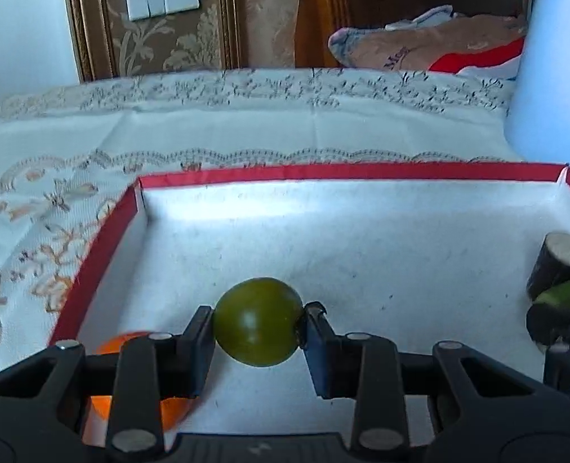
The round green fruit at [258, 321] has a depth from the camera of 140 millimetres.
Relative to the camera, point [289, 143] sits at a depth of 376 millimetres.
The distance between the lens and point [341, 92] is 483 millimetres.
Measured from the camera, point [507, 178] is 275 millimetres away.
